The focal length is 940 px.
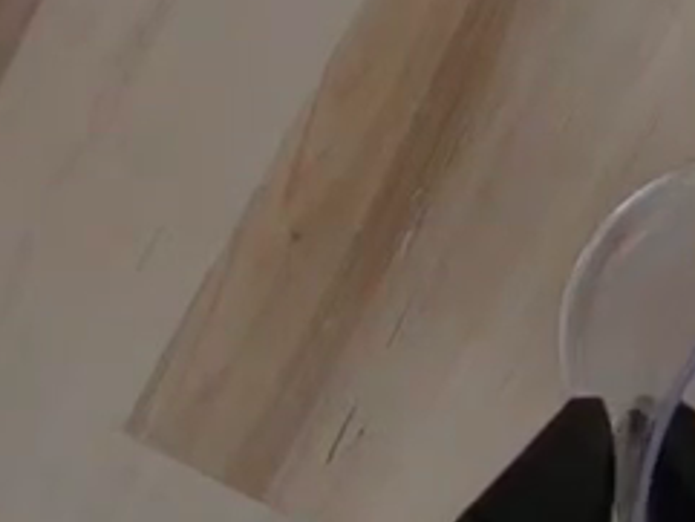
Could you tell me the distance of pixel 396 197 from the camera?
0.549 ft

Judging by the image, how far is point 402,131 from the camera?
6.51 inches

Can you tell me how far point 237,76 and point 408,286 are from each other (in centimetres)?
4.6

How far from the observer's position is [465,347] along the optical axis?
171 mm

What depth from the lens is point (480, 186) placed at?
0.542 ft

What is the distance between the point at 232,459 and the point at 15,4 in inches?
3.38

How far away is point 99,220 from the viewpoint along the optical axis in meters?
0.17

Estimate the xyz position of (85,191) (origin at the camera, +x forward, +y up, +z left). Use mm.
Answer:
(173, 12, 43)

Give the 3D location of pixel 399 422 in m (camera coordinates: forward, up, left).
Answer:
(0.175, -0.030, -0.010)

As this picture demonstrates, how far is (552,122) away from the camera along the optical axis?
0.531 feet

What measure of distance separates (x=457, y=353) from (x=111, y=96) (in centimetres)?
7.4

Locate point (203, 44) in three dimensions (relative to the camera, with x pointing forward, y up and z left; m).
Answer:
(0.167, 0.036, 0.023)

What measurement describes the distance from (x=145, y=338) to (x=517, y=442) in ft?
0.23

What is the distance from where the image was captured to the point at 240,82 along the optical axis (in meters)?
0.17

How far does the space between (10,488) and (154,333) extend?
0.131 feet

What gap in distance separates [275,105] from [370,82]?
0.02 meters

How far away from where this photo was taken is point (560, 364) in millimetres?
169

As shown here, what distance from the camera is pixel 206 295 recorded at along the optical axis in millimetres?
174
